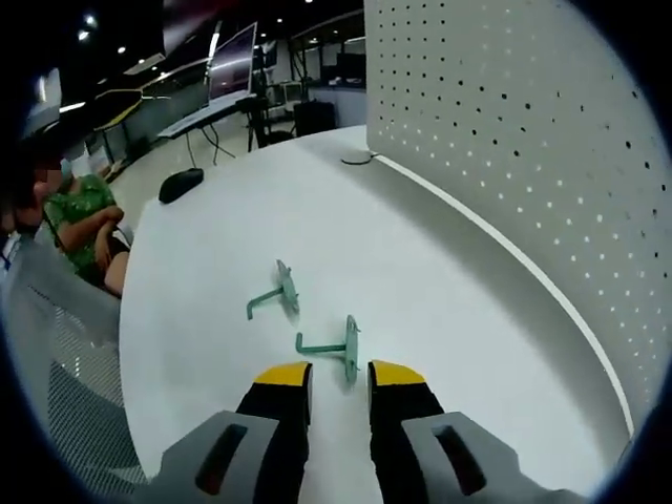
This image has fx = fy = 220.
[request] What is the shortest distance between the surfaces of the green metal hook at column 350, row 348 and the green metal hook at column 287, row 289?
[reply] 1.6 centimetres
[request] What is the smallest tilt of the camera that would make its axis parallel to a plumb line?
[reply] 44 deg
